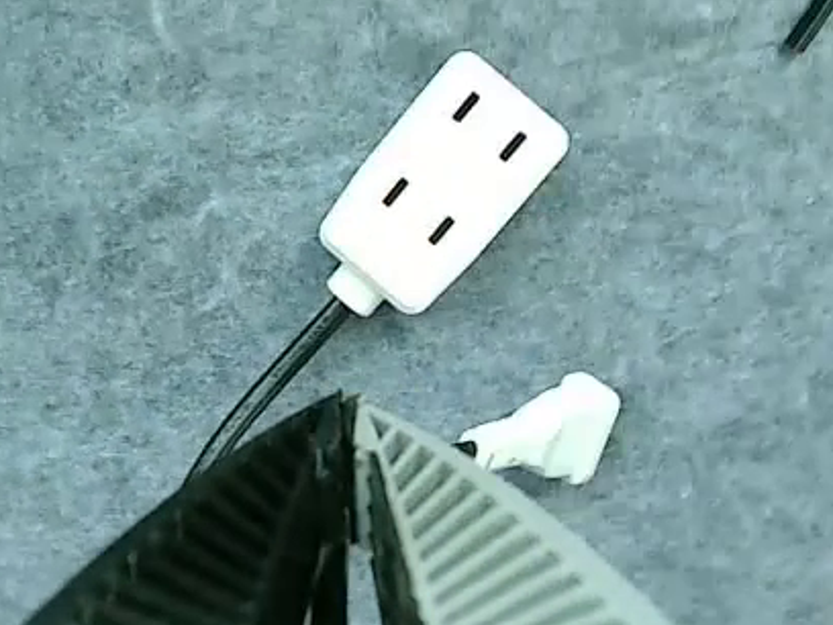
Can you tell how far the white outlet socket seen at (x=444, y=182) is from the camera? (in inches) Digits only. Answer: 7.3
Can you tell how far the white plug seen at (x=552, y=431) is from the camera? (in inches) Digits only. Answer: 8.3
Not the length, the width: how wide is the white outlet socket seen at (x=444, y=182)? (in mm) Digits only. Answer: 30
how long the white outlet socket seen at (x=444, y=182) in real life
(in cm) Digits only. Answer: 5.8
